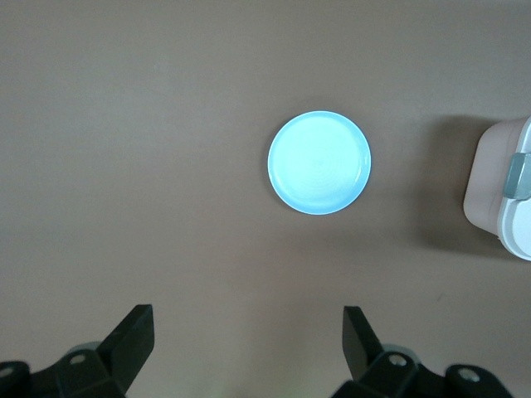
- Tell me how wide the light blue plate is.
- For the light blue plate, the width is 184 millimeters.
